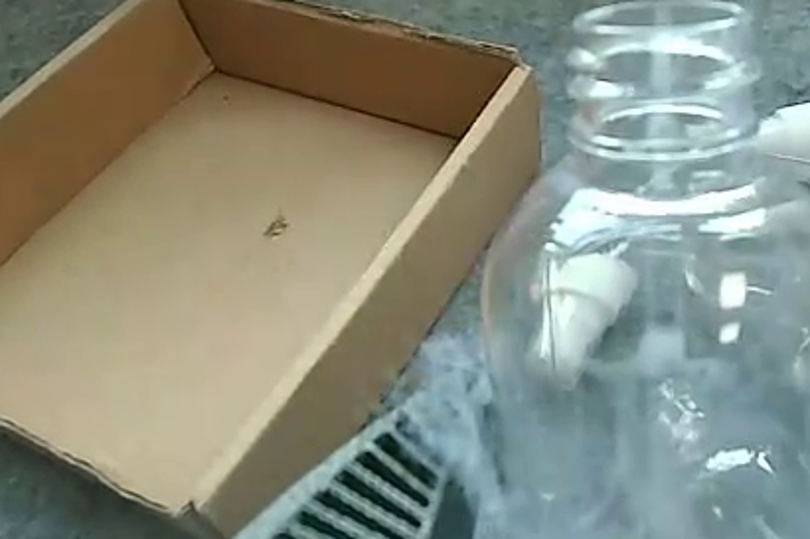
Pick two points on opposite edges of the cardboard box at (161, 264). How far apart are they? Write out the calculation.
Actual size: about 15.8 cm
Endpoints: (38, 443), (335, 13)
Size in pixels = sqrt((335 - 38)^2 + (443 - 13)^2) = 523 px
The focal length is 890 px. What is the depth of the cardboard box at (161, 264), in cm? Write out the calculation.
Distance from the camera = focal length * actual size / size in pixels = 890 * 15.8 / 523 = 26.9 cm
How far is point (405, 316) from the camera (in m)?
0.241
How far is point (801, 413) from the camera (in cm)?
11.7
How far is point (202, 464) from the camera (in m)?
0.239
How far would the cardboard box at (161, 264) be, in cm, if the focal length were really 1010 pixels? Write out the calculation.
Distance from the camera = focal length * actual size / size in pixels = 1010 * 15.8 / 523 = 30.5 cm
